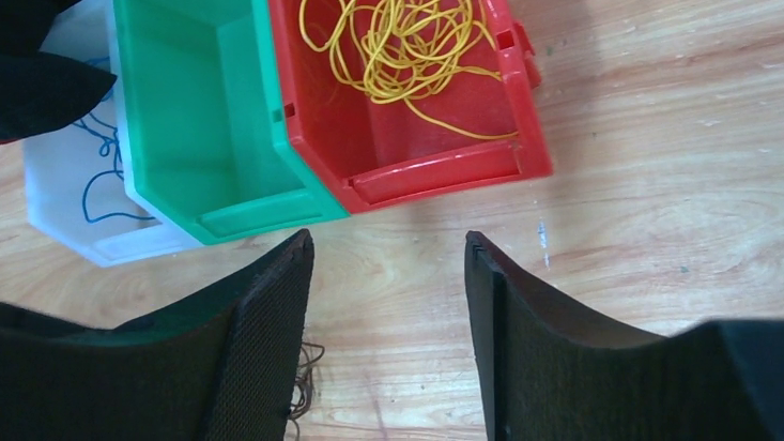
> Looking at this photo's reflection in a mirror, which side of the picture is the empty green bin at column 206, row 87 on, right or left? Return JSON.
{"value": "right"}
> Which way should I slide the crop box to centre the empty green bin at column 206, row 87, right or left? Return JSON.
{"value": "left"}
